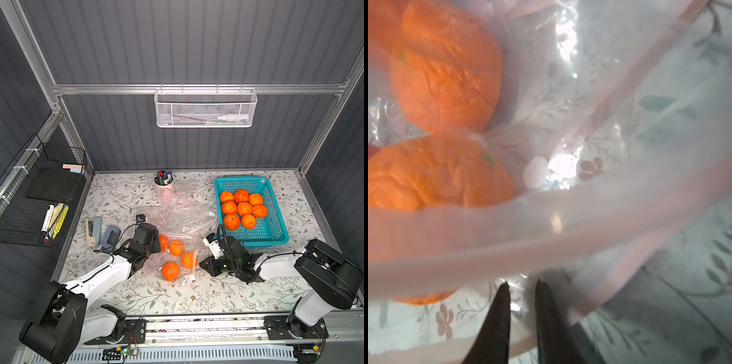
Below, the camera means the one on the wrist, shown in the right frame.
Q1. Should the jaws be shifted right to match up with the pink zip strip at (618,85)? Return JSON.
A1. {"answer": true}

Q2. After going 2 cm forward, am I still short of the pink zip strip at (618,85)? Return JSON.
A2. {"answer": true}

